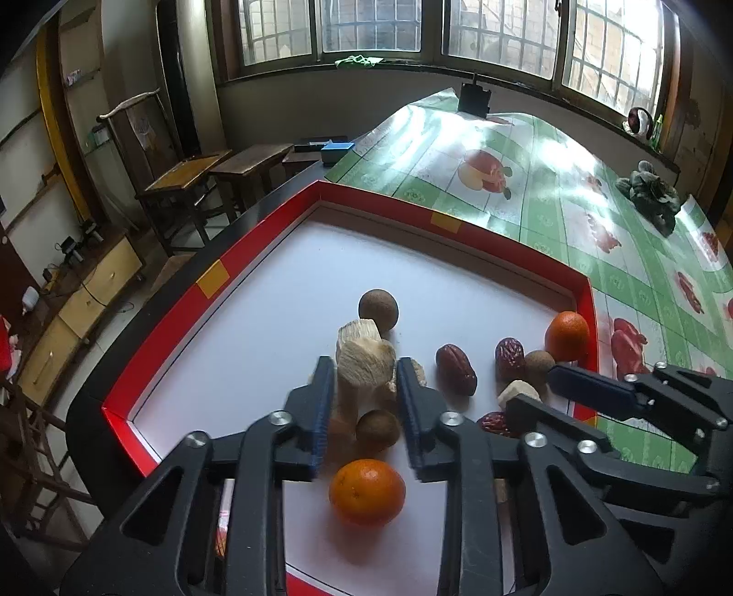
- How far does the camera sit from the spot at pixel [172, 233]? A rough figure will do. Say it as you would aloud.
- one thousand four hundred thirty-nine millimetres
- I want to know how far the spot at pixel [188, 188] is from the spot at pixel [329, 314]. A rough figure will do. Say it as you would aloud.
- one thousand two hundred eleven millimetres
- What's the z-distance of the spot at pixel [368, 228] from the camera? A rough figure will do. Say it as you would aloud.
- two hundred forty-two millimetres
- Roughly how far is the spot at pixel [444, 267] from the spot at pixel [172, 233] in the actual scene? A rough figure will do. Say it as you would aloud.
- one thousand seven hundred ninety-nine millimetres
